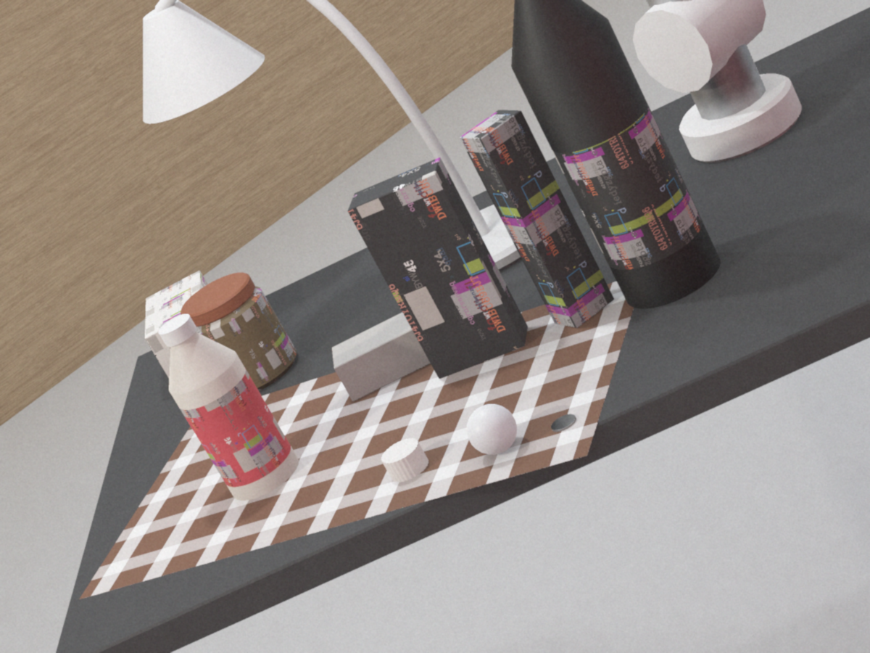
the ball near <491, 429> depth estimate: 4.9 feet
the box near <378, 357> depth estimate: 5.7 feet
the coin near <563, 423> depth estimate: 4.9 feet
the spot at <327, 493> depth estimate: 5.2 feet
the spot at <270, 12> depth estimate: 17.7 feet
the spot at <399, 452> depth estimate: 5.1 feet
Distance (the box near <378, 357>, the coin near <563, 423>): 0.9 feet
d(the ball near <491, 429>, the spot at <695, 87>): 1.6 feet
